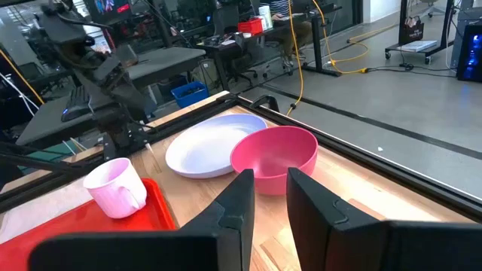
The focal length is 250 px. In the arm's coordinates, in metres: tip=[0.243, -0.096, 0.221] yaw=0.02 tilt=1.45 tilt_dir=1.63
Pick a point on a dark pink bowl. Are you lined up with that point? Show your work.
Dark pink bowl: at (280, 147)
Where the gripper would land if it went straight down: below the picture
Offset right in the picture ≈ 0.005 m
Offset up in the picture ≈ 0.321 m
Picture right, in the arm's axes = (cos(yaw), sin(yaw)) = (cos(0.02), sin(0.02)) = (1.000, 0.020)
Picture up, in the arm's axes = (-sin(yaw), cos(yaw)) = (-0.020, 1.000)
Move = offset right × picture right + offset up × picture up = 0.005 × (1.000, 0.020) + 0.321 × (-0.020, 1.000) = (-0.001, 0.321) m
New position = tip + move = (0.243, -0.096) + (-0.001, 0.321) = (0.242, 0.225) m
Length of the move = √((-0.001)² + 0.321²) = 0.321 m
Lined up (within 0.02 m)? 0.321 ≥ 0.02, so no
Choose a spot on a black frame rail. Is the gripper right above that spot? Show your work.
Black frame rail: at (427, 187)
Where the gripper would land if it went straight down: below the picture
Offset right in the picture ≈ 0.196 m
Offset up in the picture ≈ 0.186 m
Picture right, in the arm's axes = (cos(yaw), sin(yaw)) = (cos(0.02), sin(0.02)) = (1.000, 0.020)
Picture up, in the arm's axes = (-sin(yaw), cos(yaw)) = (-0.020, 1.000)
Move = offset right × picture right + offset up × picture up = 0.196 × (1.000, 0.020) + 0.186 × (-0.020, 1.000) = (0.192, 0.190) m
New position = tip + move = (0.243, -0.096) + (0.192, 0.190) = (0.435, 0.094) m
Length of the move = √(0.192² + 0.190²) = 0.270 m
Lined up (within 0.02 m)? 0.270 ≥ 0.02, so no
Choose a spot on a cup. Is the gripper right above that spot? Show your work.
Cup: at (113, 183)
Where the gripper would land if it went straight down: below the picture
Offset right in the picture ≈ -0.286 m
Offset up in the picture ≈ 0.244 m
Picture right, in the arm's axes = (cos(yaw), sin(yaw)) = (cos(0.02), sin(0.02)) = (1.000, 0.020)
Picture up, in the arm's axes = (-sin(yaw), cos(yaw)) = (-0.020, 1.000)
Move = offset right × picture right + offset up × picture up = -0.286 × (1.000, 0.020) + 0.244 × (-0.020, 1.000) = (-0.291, 0.238) m
New position = tip + move = (0.243, -0.096) + (-0.291, 0.238) = (-0.048, 0.142) m
Length of the move = √((-0.291)² + 0.238²) = 0.376 m
Lined up (within 0.02 m)? 0.376 ≥ 0.02, so no
